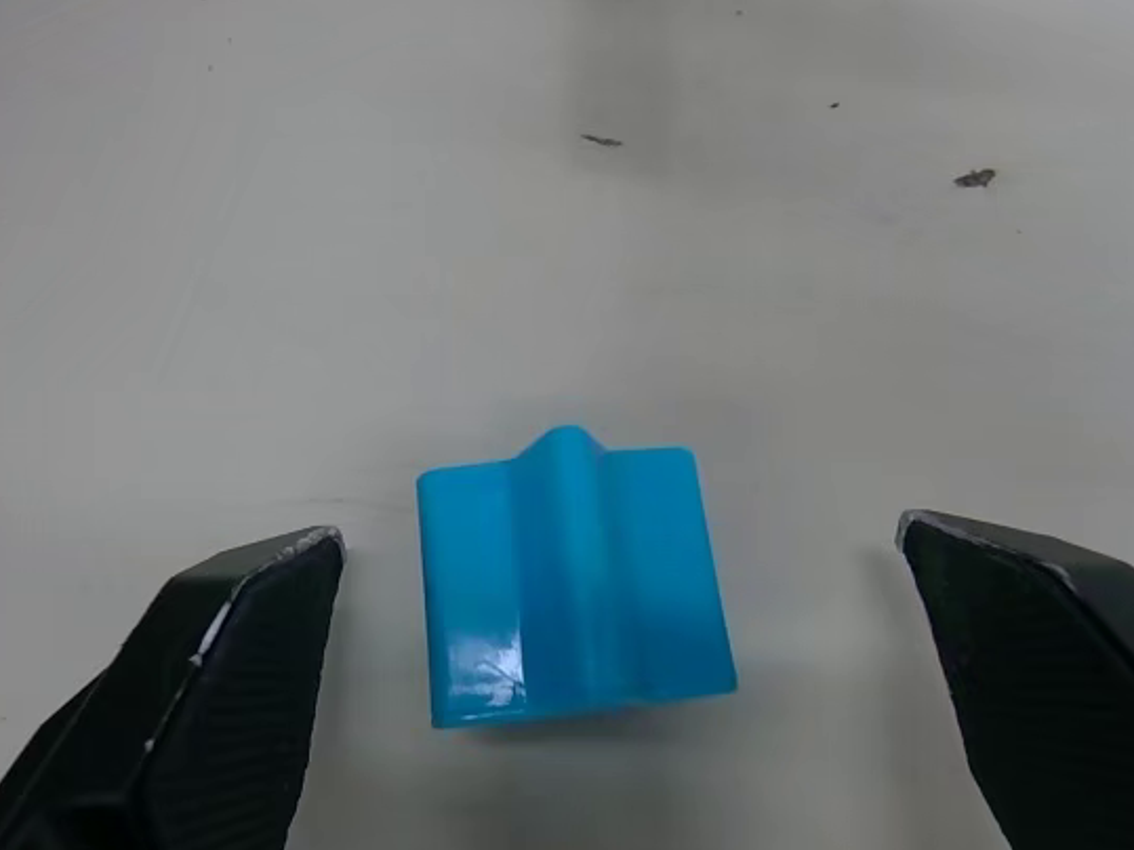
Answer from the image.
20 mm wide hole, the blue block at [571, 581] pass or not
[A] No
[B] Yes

[A] No

